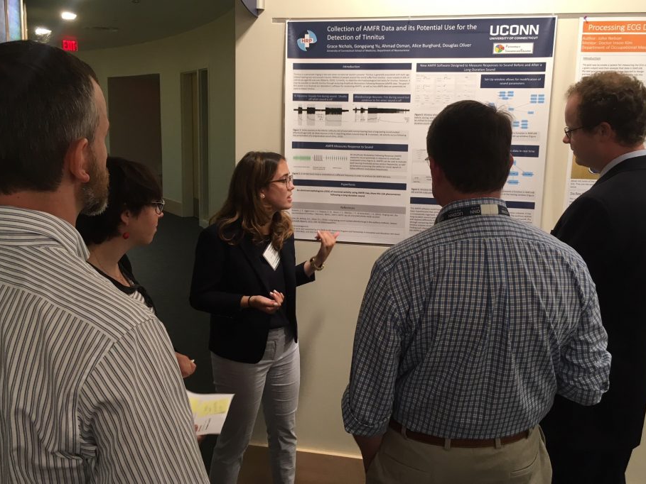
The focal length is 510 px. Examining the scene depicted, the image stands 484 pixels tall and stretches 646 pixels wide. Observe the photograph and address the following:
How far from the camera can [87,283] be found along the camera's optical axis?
72 cm

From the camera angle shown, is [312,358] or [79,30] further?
[79,30]

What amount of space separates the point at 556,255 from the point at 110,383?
100 cm

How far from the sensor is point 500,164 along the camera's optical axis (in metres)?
1.19

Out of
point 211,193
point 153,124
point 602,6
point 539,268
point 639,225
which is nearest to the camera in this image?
point 539,268

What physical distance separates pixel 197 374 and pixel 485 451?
3.09m

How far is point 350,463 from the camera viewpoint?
2.71 metres

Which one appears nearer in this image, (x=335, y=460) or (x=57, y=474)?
(x=57, y=474)

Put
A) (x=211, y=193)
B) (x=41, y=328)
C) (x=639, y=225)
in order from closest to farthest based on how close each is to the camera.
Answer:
1. (x=41, y=328)
2. (x=639, y=225)
3. (x=211, y=193)

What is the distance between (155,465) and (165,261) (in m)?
6.47

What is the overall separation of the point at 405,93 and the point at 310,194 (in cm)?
67

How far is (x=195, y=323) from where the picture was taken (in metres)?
5.02

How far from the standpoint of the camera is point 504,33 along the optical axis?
232 centimetres

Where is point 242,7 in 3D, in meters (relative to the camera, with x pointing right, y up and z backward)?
(-0.39, 1.14, -2.48)

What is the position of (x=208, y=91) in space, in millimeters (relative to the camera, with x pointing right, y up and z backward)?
(-1749, 2309, -7807)

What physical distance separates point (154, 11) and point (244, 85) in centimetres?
558

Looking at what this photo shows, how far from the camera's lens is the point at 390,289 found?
1190mm

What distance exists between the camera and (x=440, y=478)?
124 cm

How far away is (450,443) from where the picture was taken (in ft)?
4.09

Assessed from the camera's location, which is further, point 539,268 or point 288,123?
point 288,123

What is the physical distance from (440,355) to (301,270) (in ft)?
4.09

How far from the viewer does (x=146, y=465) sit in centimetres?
70

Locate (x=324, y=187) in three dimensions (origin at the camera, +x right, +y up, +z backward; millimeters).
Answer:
(7, 274, -2572)
